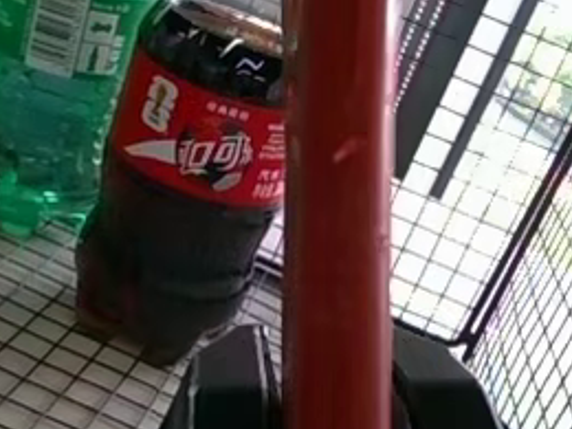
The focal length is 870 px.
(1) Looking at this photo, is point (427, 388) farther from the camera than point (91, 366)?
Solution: No
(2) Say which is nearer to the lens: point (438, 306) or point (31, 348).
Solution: Point (31, 348)
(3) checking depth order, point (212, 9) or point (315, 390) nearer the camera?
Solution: Point (315, 390)
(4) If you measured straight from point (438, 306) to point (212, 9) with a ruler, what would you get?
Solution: 19.3 cm
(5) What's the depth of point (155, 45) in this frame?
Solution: 25.4 cm
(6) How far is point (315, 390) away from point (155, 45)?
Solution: 20.7 cm
